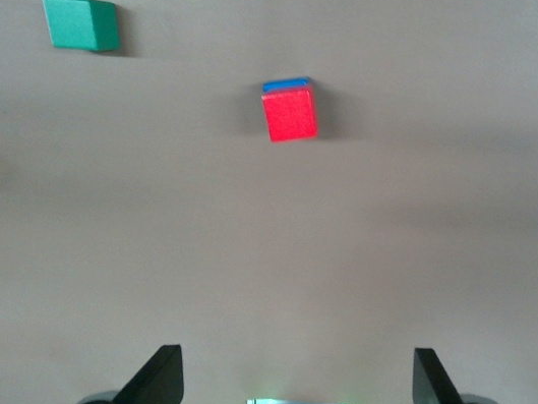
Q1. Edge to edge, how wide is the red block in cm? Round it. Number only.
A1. 5

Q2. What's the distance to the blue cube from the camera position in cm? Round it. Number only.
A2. 44

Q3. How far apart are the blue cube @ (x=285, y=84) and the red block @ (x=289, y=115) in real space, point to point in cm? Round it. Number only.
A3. 5

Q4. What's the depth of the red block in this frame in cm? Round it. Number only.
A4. 41

